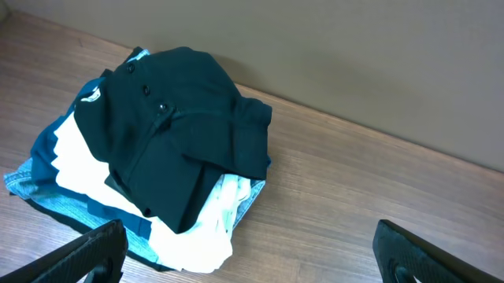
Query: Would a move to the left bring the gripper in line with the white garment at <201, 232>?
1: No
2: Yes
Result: 2
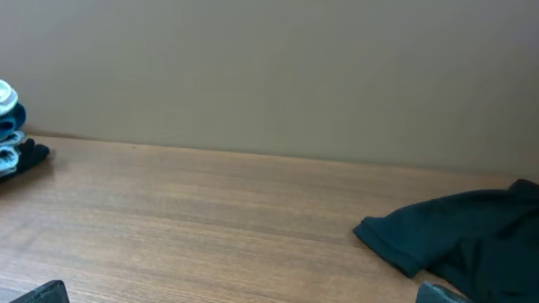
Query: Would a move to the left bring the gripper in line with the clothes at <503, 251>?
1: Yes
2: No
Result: 2
